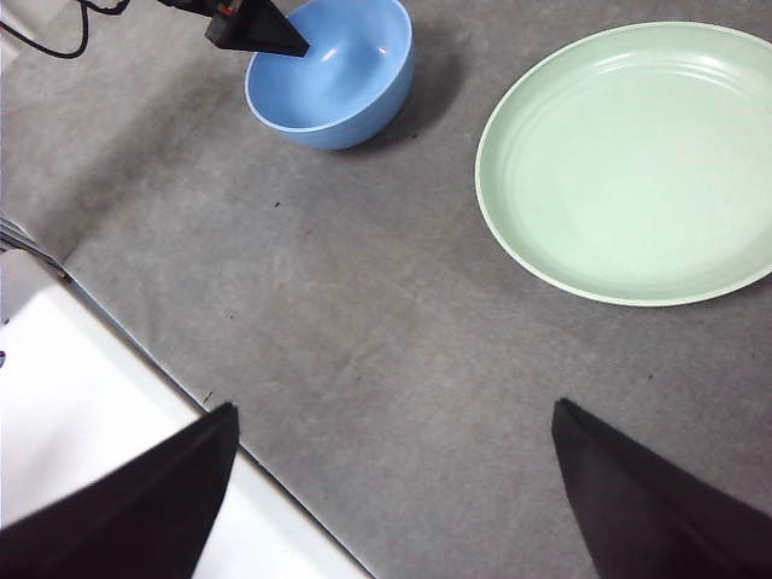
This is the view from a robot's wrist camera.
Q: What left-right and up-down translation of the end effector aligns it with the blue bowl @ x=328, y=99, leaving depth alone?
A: 57 mm left, 54 mm up
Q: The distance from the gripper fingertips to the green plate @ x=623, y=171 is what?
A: 291 mm
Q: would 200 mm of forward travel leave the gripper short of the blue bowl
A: yes
